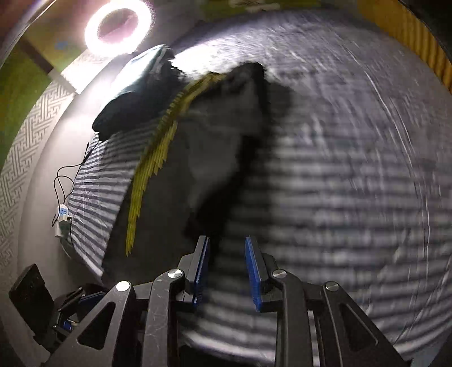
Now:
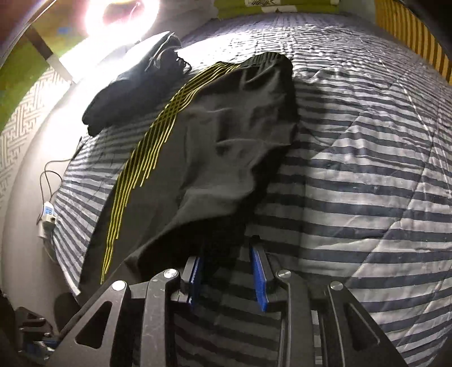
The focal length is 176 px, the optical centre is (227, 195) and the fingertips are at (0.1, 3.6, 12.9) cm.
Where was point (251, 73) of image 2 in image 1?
[237, 82]
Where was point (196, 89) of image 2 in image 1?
[191, 98]
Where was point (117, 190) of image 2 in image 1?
[134, 183]
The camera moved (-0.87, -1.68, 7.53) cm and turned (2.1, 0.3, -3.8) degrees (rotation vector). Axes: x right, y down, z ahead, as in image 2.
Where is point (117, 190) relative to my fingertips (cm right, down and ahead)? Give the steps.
Same point in image 1: (134, 183)
Lens distortion: too large to triangulate
Depth by eye ≈ 18.6 cm
Right of the camera ≈ -13.6 cm
Down from the camera ≈ -0.6 cm
Offset = (right, down, depth) − fingertips = (-13.6, -0.6, 18.6) − (0.1, 3.6, 12.9) = (-13.7, -4.2, 5.7) cm
Between the fingers? no
